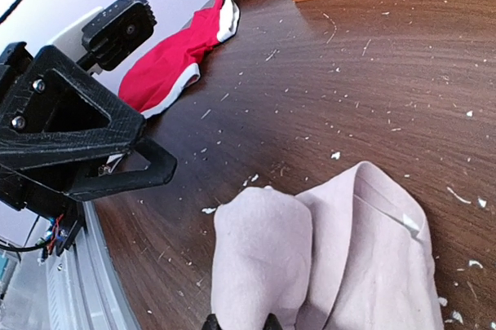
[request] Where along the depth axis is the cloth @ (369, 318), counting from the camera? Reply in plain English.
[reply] The distance between the lens and the cloth @ (369, 318) is 8.3 cm.
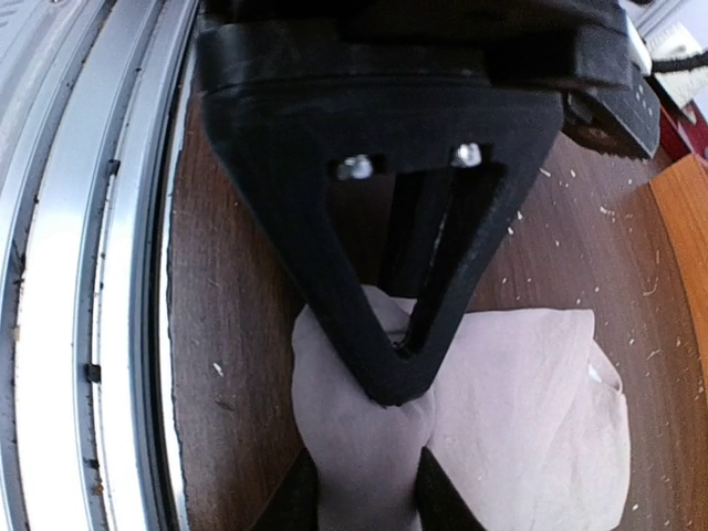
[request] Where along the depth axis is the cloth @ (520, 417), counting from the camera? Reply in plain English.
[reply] The distance between the lens and the cloth is 11.5 cm.
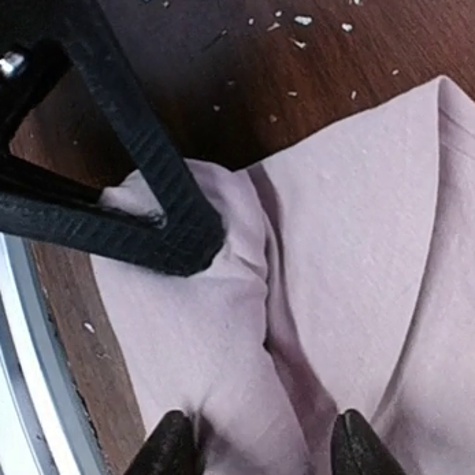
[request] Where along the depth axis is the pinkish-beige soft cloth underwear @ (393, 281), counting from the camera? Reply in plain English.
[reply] The distance between the lens and the pinkish-beige soft cloth underwear is 11.2 cm.
